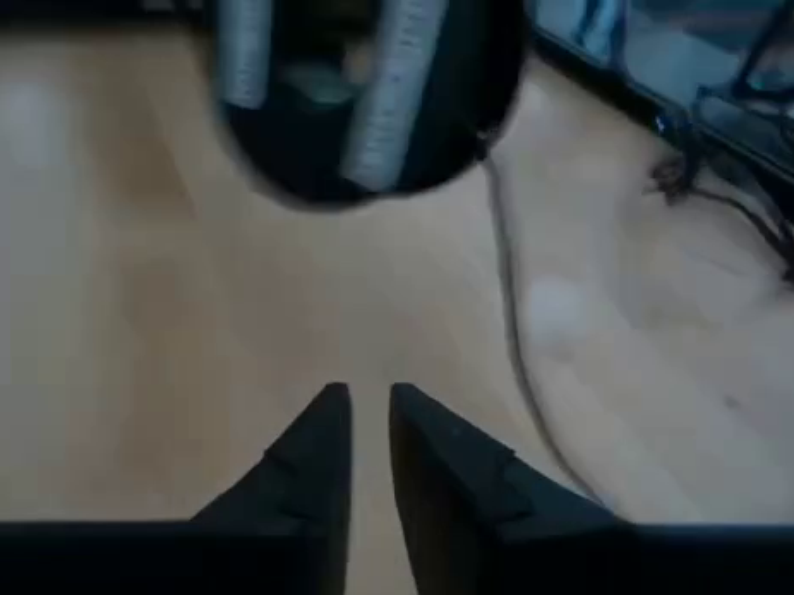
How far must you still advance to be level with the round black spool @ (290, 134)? 3.6 cm
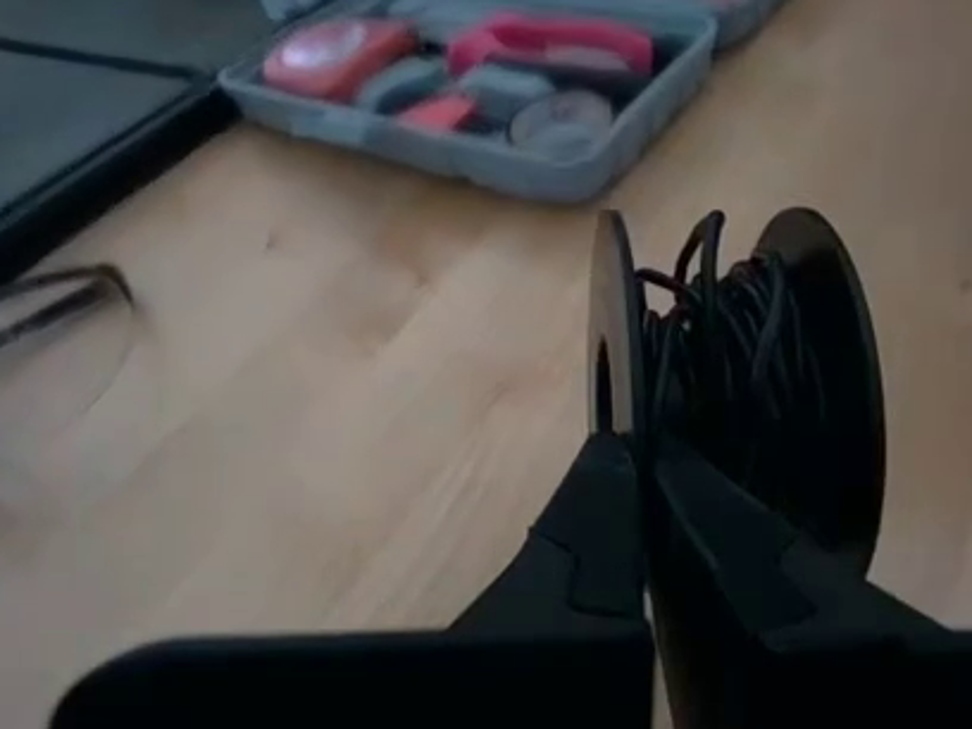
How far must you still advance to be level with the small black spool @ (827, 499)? 1.3 cm
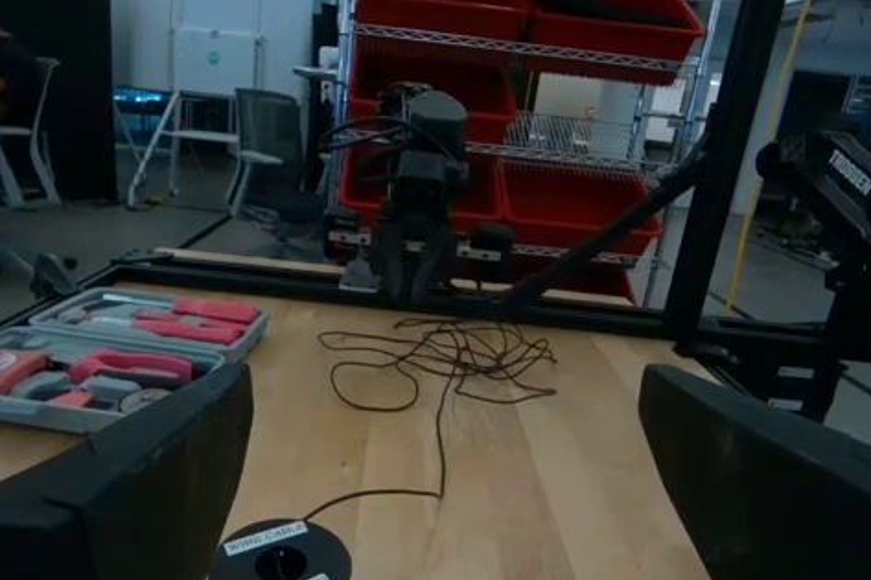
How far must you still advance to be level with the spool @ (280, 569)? 12.8 cm
